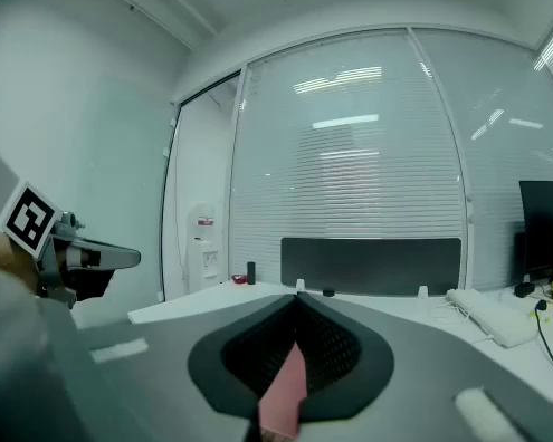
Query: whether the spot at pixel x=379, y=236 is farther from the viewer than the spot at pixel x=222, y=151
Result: no
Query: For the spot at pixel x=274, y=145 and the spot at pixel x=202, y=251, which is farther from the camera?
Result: The spot at pixel x=202, y=251, by depth.
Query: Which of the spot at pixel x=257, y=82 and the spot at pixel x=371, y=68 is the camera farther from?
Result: The spot at pixel x=257, y=82 lies farther out.
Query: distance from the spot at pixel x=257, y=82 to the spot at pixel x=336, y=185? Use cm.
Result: Approximately 96.9 centimeters.
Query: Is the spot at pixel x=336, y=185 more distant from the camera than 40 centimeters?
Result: yes
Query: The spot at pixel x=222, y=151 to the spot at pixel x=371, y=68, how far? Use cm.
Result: 224.8 centimeters or so.
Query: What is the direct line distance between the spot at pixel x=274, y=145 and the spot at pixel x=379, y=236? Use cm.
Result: Looks like 71.0 centimeters.
